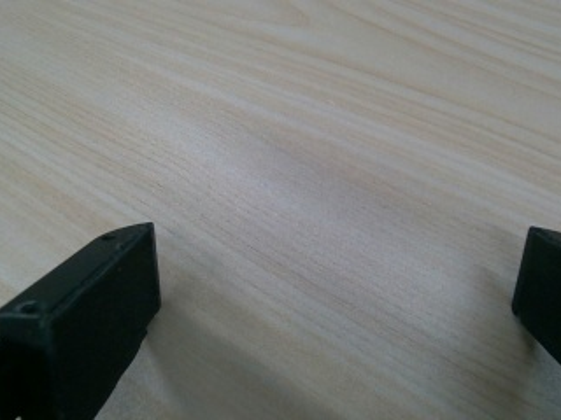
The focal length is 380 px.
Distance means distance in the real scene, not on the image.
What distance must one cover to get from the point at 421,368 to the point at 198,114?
0.102 meters

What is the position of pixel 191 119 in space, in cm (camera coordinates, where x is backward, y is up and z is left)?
(-13.0, 3.0, 3.0)

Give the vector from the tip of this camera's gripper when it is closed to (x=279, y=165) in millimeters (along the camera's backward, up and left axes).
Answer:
(-8, 23, 14)

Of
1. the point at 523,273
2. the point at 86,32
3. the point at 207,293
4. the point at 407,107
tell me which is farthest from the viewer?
the point at 86,32

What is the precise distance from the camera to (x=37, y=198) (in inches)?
4.67

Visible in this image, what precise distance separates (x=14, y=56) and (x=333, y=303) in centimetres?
14.9

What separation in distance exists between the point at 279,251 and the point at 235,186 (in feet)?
0.083

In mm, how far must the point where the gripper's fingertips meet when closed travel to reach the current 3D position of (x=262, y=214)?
20

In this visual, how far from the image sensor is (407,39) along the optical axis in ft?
0.470

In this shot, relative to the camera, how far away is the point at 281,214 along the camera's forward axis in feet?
0.368

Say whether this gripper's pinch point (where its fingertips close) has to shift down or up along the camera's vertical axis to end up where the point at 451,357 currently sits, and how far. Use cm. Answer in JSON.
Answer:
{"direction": "down", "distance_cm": 2.8}

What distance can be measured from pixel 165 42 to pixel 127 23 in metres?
0.021

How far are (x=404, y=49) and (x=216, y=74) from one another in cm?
7.0

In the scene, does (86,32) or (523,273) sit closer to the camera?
(523,273)

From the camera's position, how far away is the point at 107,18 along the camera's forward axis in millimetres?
155

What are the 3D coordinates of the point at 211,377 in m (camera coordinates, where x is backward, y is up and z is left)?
(-0.093, -0.041, 0.017)

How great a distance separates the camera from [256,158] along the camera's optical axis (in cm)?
12.1

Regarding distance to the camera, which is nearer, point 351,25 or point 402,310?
point 402,310

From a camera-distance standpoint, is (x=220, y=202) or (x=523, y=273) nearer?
(x=523, y=273)

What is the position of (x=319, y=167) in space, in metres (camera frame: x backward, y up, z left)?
(-0.119, 0.013, -0.012)

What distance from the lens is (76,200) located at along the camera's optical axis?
11.8 centimetres

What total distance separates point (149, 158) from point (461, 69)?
11.4cm

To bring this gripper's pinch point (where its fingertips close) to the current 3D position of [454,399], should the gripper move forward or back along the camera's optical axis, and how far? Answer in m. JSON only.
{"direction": "back", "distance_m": 0.024}

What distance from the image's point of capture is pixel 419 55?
0.139m

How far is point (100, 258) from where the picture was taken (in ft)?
0.227

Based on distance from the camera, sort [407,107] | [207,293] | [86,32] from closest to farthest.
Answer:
1. [207,293]
2. [407,107]
3. [86,32]

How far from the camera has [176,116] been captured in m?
0.131
